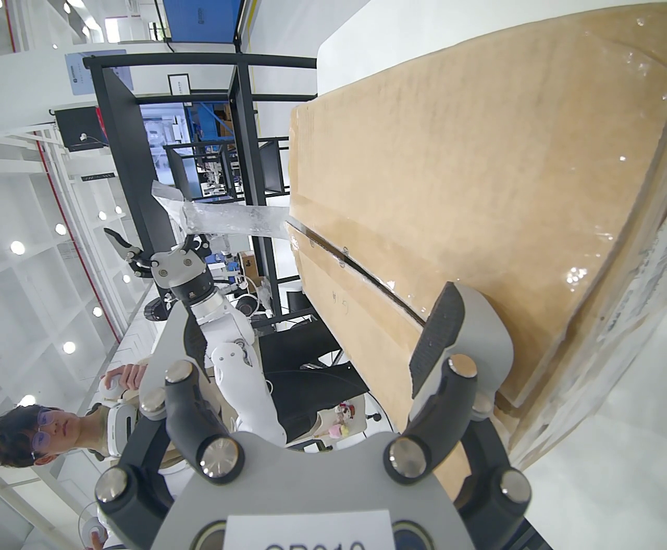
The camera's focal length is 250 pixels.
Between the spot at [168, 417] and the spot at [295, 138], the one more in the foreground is the spot at [168, 417].
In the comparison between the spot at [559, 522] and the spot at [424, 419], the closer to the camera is the spot at [424, 419].
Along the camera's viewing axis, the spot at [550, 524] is 0.249m out.
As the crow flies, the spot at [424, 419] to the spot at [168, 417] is 0.068m.
